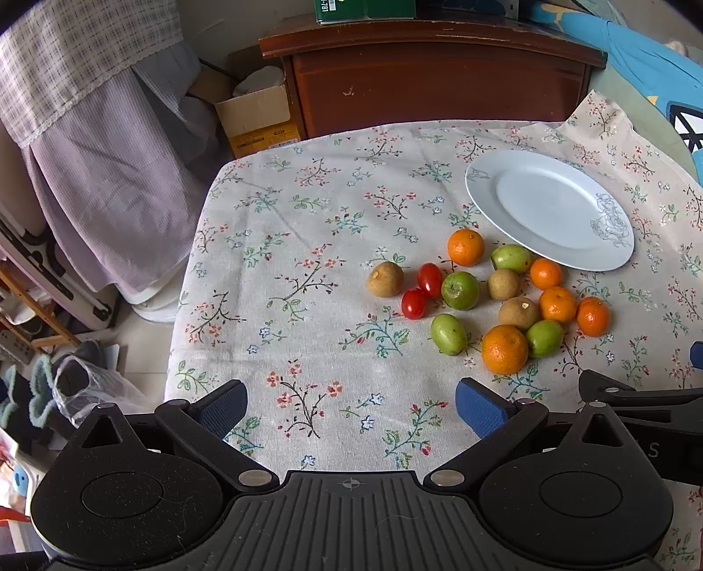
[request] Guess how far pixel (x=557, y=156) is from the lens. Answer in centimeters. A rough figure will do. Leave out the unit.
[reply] 36
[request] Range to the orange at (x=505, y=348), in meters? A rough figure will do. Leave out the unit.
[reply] 0.20
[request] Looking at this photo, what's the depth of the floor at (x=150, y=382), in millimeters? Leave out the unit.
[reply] 598
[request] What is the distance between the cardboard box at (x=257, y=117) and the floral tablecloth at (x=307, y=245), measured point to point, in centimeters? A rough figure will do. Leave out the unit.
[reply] 34
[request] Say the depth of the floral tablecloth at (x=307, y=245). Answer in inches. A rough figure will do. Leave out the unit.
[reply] 12
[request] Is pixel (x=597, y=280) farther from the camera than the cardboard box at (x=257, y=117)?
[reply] No.
